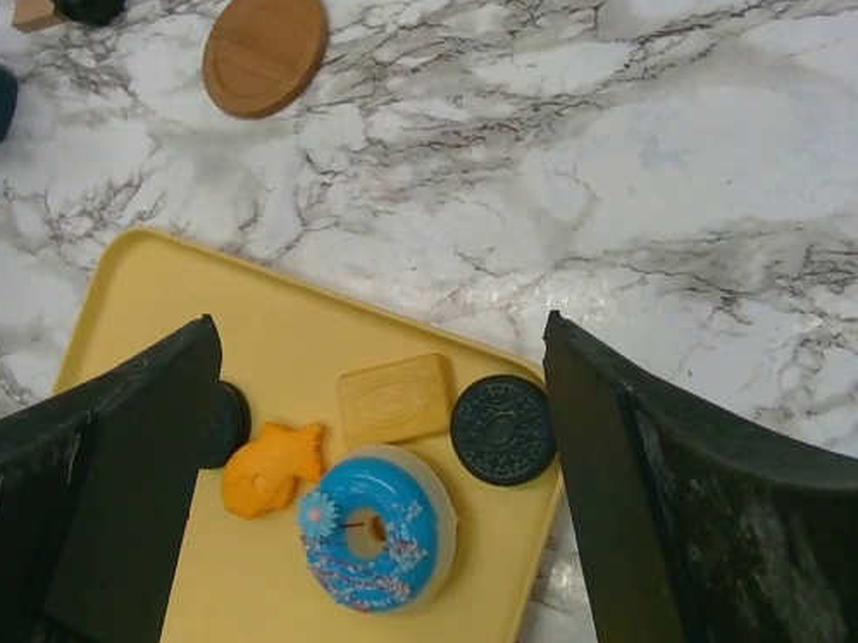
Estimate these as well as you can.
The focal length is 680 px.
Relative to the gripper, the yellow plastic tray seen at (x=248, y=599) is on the left.
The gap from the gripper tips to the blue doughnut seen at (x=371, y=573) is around 0.17 meters.
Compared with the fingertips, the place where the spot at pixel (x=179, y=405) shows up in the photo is lower.
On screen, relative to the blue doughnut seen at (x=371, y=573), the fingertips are higher.
